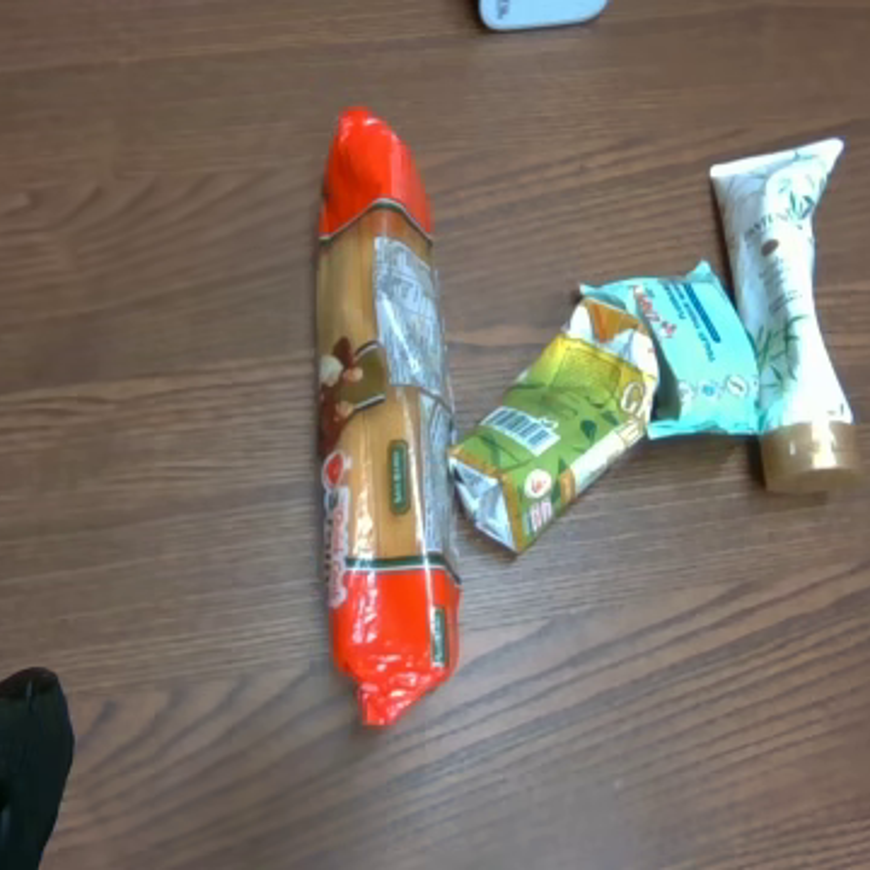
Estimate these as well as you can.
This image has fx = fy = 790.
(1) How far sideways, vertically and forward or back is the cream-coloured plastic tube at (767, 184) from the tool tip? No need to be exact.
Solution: 168mm right, 6mm up and 385mm forward.
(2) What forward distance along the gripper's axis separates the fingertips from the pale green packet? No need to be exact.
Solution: 291mm.
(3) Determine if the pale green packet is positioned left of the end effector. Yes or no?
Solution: No.
